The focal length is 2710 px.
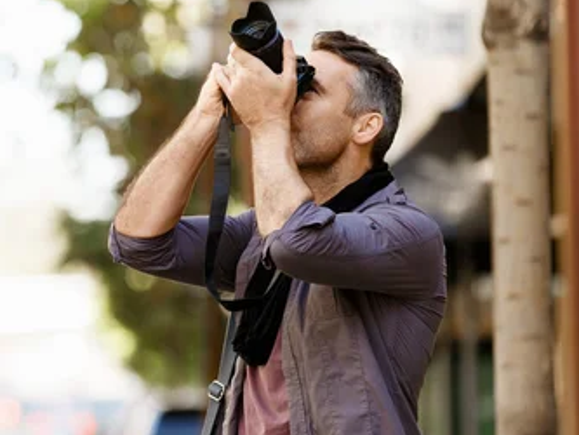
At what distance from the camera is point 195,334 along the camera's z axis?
154 ft

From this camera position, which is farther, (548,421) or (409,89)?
(409,89)

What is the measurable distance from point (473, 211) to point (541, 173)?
29.2 ft

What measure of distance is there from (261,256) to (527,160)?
2.04 metres

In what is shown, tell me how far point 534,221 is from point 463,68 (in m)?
6.61

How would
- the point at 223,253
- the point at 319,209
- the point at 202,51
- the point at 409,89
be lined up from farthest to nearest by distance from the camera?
the point at 202,51, the point at 409,89, the point at 223,253, the point at 319,209

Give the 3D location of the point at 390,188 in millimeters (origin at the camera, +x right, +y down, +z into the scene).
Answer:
(214, -61, 5750)

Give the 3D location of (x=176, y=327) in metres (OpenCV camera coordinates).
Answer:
(-1.84, 1.80, 44.18)

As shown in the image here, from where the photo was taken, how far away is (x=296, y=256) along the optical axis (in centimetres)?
514

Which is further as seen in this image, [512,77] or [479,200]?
[479,200]

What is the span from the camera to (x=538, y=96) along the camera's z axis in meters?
7.69

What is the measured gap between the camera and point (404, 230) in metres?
5.40

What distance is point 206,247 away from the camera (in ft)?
19.6

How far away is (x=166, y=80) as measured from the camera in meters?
24.7

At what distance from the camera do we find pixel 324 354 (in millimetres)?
5383

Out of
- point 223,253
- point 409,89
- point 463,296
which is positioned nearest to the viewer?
point 223,253

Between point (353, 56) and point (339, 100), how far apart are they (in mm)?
127

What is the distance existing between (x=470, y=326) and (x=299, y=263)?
16.6m

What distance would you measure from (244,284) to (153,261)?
0.25 m

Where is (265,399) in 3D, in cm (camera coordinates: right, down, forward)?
(-5, 37, 553)

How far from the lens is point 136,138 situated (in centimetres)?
2444

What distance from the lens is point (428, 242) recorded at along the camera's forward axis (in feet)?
17.9

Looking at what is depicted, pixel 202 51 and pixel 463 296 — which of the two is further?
pixel 202 51
